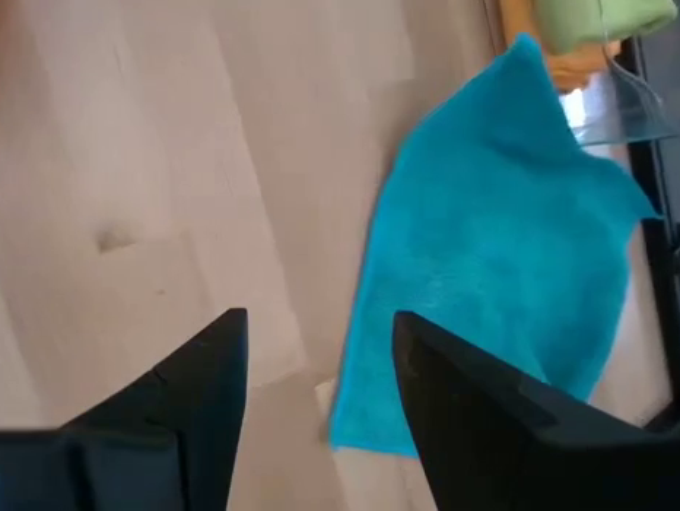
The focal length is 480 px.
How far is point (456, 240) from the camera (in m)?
0.336
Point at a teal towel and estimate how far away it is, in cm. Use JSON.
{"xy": [510, 212], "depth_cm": 35.9}
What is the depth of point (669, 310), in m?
0.461
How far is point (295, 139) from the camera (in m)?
0.284
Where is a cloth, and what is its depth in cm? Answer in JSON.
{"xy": [587, 15], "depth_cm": 31.4}
